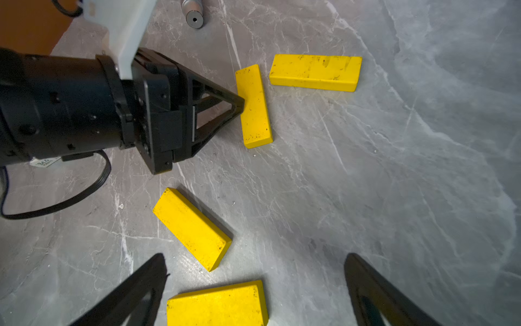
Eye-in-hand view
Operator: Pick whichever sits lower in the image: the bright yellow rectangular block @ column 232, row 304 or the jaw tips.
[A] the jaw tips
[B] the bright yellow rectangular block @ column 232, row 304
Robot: [B] the bright yellow rectangular block @ column 232, row 304
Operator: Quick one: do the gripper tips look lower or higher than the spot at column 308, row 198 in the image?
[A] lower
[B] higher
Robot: [A] lower
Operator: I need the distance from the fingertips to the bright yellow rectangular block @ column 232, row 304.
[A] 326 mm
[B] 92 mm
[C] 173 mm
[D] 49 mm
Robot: [B] 92 mm
